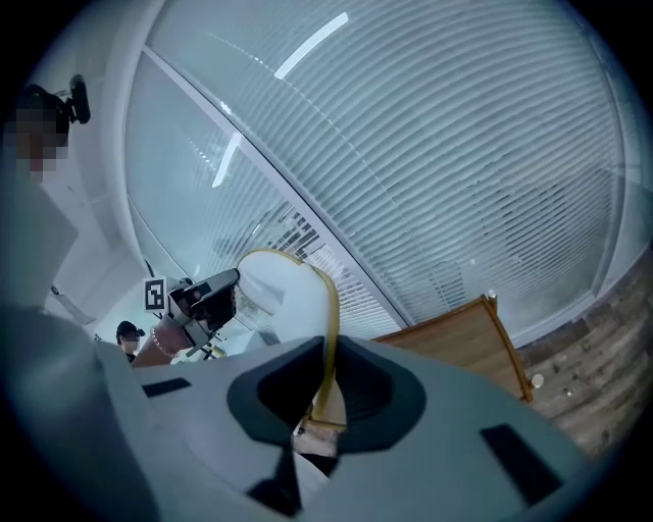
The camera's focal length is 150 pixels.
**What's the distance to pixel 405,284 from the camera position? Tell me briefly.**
In this image, the depth of pixel 405,284 is roughly 44.8 cm.

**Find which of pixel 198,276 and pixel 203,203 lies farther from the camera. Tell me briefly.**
Of pixel 198,276 and pixel 203,203, the more remote from the camera is pixel 198,276.

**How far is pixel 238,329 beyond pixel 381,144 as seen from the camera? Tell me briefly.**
Relative to pixel 381,144, pixel 238,329 is further back by 83.9 cm.

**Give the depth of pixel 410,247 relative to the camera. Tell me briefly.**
Relative to the camera, pixel 410,247 sits at a depth of 37.7 cm.

